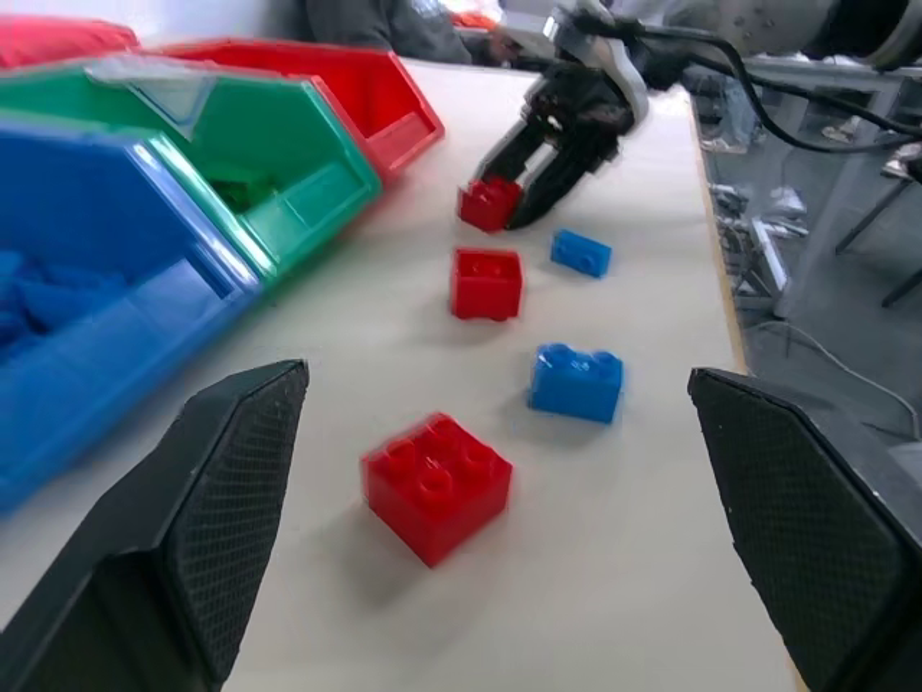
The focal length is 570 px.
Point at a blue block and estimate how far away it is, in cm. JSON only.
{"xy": [574, 382], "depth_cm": 20.1}
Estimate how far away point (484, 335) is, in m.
0.251
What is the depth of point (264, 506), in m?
0.079
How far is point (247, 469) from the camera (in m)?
0.073
